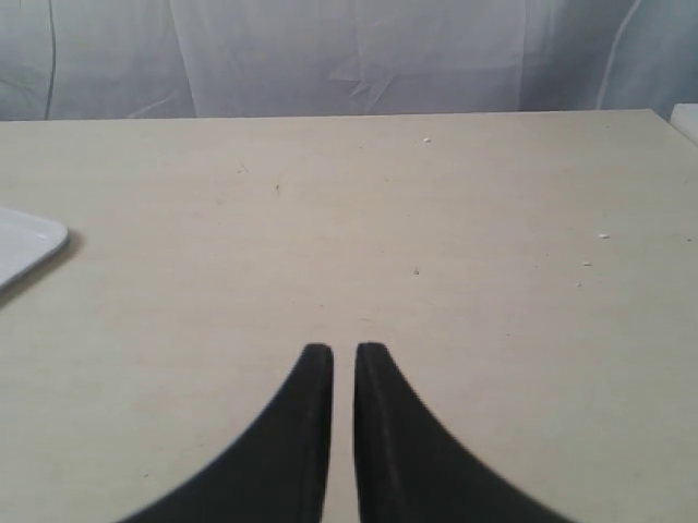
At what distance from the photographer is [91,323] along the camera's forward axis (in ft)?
1.208

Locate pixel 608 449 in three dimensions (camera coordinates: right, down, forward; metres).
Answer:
(0.139, 0.113, 0.290)

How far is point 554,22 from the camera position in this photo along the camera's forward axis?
2.362 feet

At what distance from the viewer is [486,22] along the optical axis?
2.382ft

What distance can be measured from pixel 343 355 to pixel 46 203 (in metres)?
0.341

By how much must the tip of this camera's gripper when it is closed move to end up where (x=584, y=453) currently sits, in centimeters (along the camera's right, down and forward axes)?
(12.6, 8.3, 16.8)

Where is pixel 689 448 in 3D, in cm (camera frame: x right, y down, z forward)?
(18.3, 11.3, 29.0)

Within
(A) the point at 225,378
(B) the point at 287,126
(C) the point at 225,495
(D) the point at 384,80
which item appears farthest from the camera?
(D) the point at 384,80

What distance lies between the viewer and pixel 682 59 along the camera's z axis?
0.740 m

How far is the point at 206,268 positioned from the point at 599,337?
0.290 metres

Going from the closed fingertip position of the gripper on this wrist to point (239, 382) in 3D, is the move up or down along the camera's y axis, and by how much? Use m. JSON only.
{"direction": "down", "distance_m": 0.057}

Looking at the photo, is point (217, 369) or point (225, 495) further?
point (217, 369)

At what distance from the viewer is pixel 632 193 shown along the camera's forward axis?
51.5 centimetres

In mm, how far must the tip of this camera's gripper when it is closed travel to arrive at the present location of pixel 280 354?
238

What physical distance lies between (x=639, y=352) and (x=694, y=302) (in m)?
0.076

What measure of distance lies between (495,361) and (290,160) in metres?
0.338

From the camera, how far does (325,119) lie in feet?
2.279

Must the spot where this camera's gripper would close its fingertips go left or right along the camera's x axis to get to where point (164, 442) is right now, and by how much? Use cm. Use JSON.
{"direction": "left", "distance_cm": 10.0}

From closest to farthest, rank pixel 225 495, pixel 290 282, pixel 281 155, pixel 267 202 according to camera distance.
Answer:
pixel 225 495 < pixel 290 282 < pixel 267 202 < pixel 281 155

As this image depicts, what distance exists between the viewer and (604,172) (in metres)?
0.552

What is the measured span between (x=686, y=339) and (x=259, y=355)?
27.9 cm

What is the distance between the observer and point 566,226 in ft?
1.545

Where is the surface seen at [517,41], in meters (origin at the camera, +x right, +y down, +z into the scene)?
(0.232, -0.268, 0.739)

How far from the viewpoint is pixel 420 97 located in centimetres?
79.6

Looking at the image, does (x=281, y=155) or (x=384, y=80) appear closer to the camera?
(x=281, y=155)

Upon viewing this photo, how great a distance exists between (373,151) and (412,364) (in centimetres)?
32.1

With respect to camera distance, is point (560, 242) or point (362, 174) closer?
point (560, 242)
